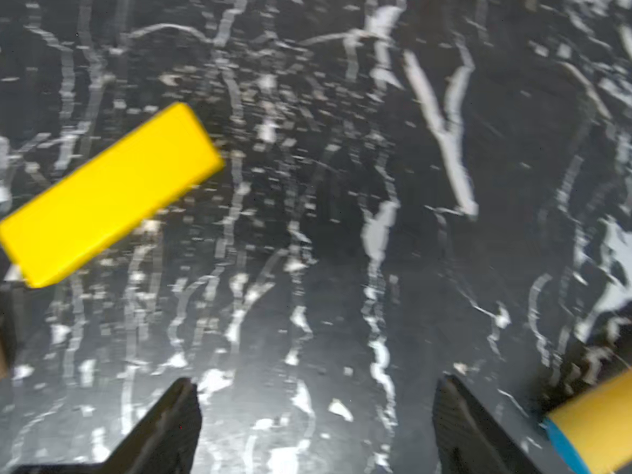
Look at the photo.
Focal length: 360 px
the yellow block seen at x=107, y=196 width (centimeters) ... 3.2
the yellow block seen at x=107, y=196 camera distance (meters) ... 0.152
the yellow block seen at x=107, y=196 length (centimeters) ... 9.2
